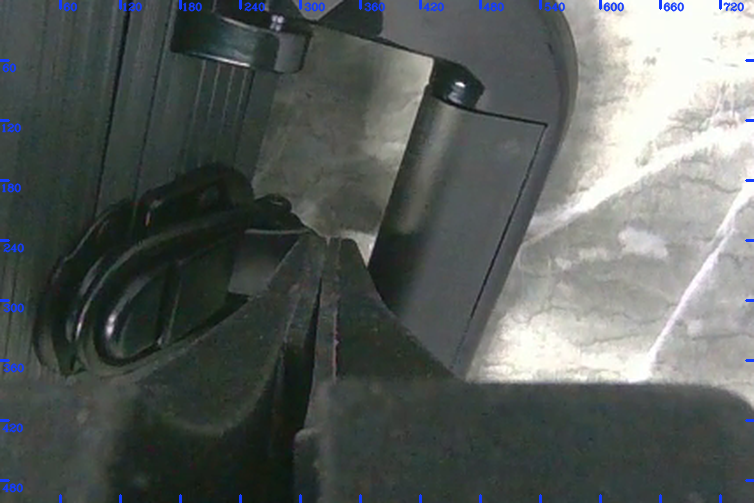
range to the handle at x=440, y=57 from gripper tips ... 2 inches
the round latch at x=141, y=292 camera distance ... 5 inches
